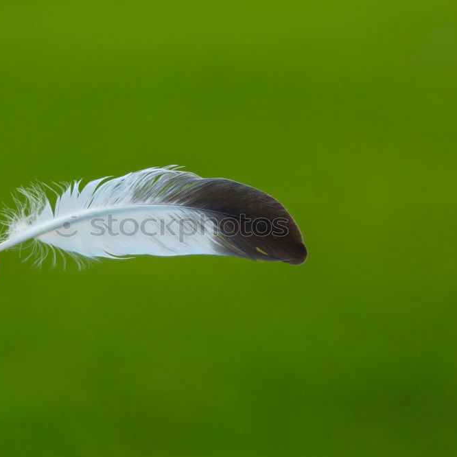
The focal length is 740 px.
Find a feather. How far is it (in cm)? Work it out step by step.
Pixel: (155, 218)
Opposite edges: (7, 215), (295, 224)
Size in pixels = √((295 - 7)² + (224 - 215)²) = 288 px
Physical size ≈ 10.0 cm
Depth = focal length × physical size / size in pixels = 740 × 10.0 / 288 = 25.7 cm
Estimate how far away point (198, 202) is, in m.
0.258
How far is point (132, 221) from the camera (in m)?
0.258
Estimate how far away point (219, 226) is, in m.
0.256
